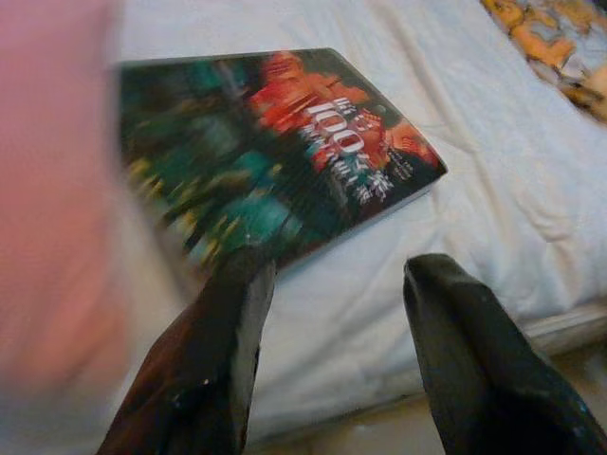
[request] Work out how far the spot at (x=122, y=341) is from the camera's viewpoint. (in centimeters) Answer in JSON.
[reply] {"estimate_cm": 15}
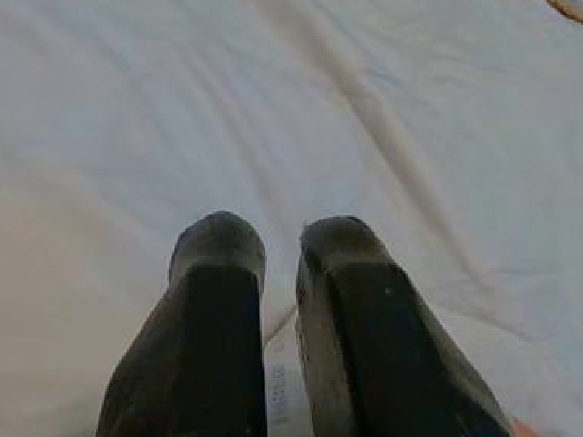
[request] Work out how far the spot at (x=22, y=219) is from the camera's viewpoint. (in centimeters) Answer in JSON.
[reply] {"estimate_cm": 21}
